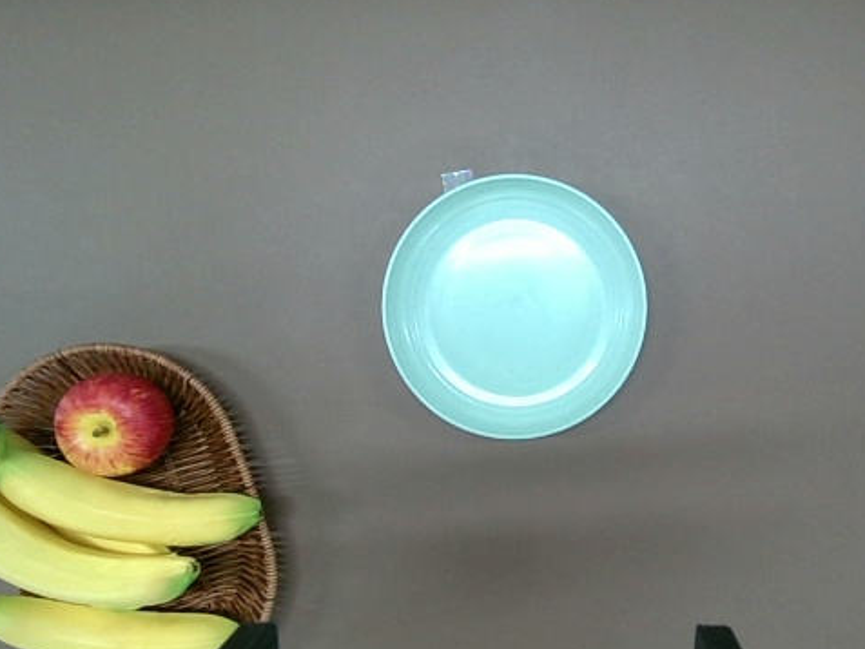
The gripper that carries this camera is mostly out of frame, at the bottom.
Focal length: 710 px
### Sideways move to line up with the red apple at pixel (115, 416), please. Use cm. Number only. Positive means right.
-29.0

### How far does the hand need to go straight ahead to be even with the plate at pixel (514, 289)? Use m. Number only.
0.386

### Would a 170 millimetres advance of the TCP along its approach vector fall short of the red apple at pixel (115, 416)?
Yes

